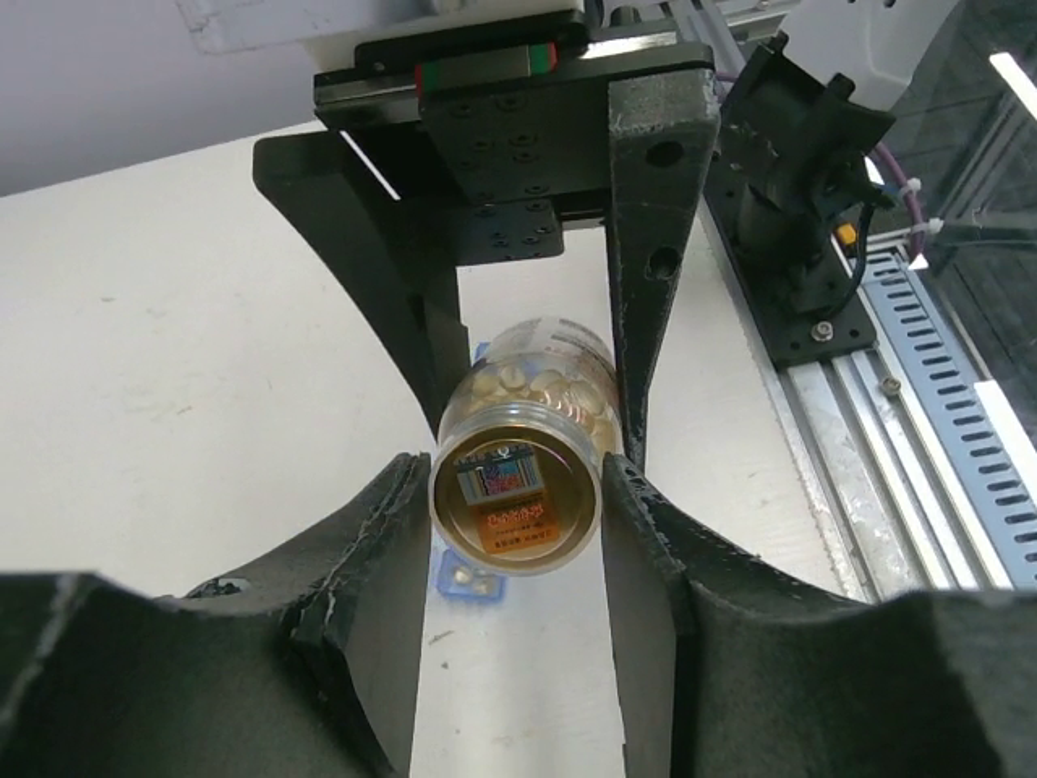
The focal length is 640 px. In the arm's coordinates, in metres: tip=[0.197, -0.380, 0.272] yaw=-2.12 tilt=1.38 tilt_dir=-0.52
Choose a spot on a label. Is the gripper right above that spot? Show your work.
Label: pixel (524, 522)
Going straight down, the gripper lands at: (519, 472)
Error right in the image: about 0.001 m
Error up in the image: about -0.013 m
Image right, in the arm's axes = (cos(yaw), sin(yaw)) = (cos(-2.12), sin(-2.12)) = (-0.522, -0.853)
Image up, in the arm's axes = (-sin(yaw), cos(yaw)) = (0.853, -0.522)
Move = error right * image right + error up * image up = 0.001 * (-0.522, -0.853) + (-0.013) * (0.853, -0.522) = (-0.012, 0.006) m
Target = tip + move = (0.197, -0.380) + (-0.012, 0.006) = (0.185, -0.374) m
Distance to move = sqrt((-0.012)^2 + 0.006^2) = 0.013 m
Lined up (within 0.02 m)? 0.013 < 0.02, so yes
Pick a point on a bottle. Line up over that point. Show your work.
Bottle: pixel (530, 420)
Going straight down, the gripper lands at: (519, 472)
Error right in the image: about 0.004 m
Error up in the image: about 0.006 m
Image right, in the arm's axes = (cos(yaw), sin(yaw)) = (cos(-2.12), sin(-2.12)) = (-0.522, -0.853)
Image up, in the arm's axes = (-sin(yaw), cos(yaw)) = (0.853, -0.522)
Move = error right * image right + error up * image up = 0.004 * (-0.522, -0.853) + 0.006 * (0.853, -0.522) = (0.003, -0.007) m
Target = tip + move = (0.197, -0.380) + (0.003, -0.007) = (0.200, -0.387) m
Distance to move = sqrt(0.003^2 + (-0.007)^2) = 0.008 m
Lined up already (within 0.02 m)? 0.008 < 0.02, so yes
